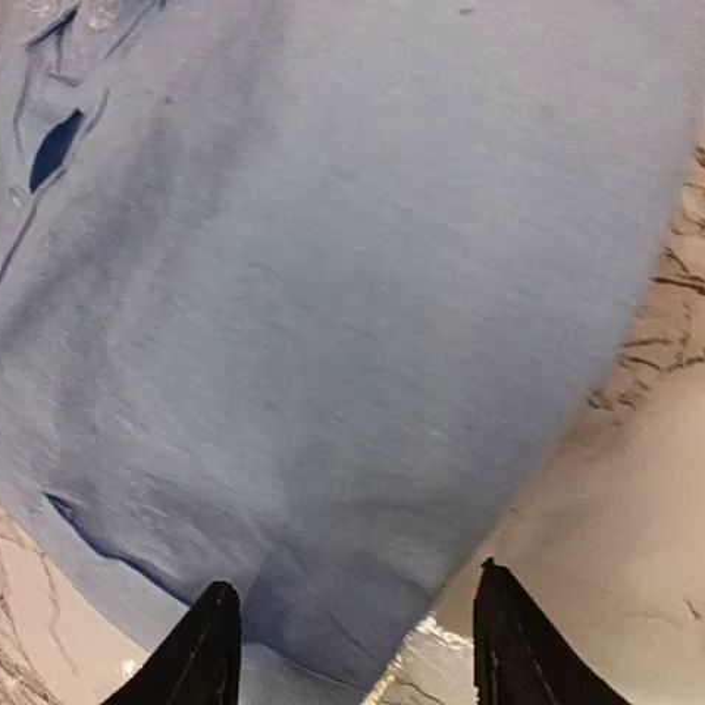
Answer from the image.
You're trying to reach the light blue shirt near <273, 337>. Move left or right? left
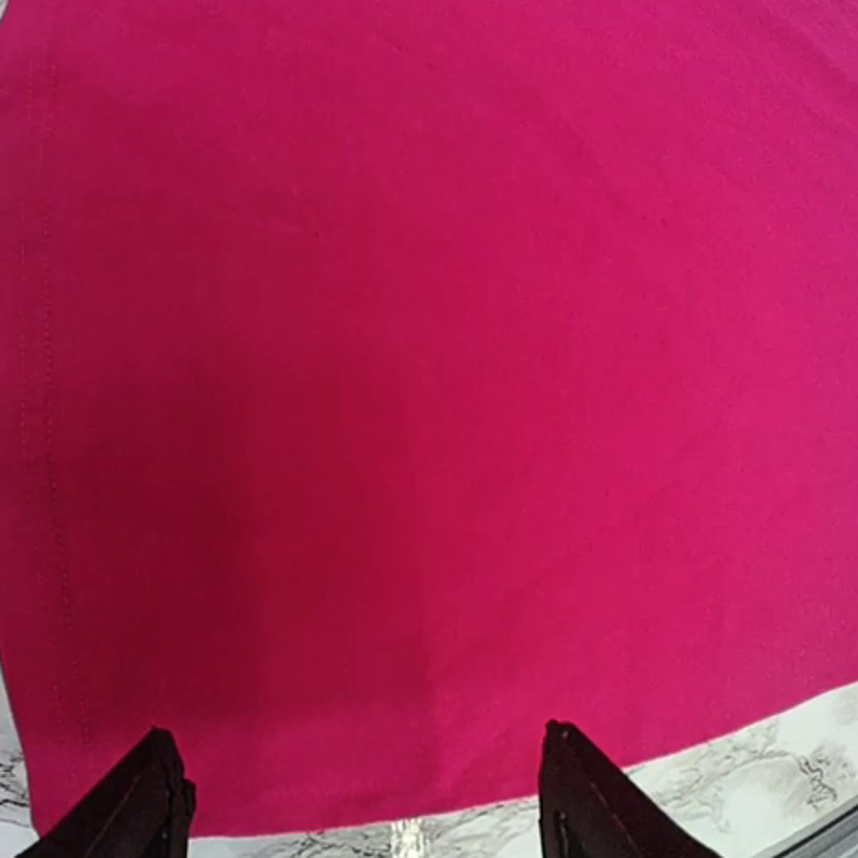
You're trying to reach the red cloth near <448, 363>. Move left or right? right
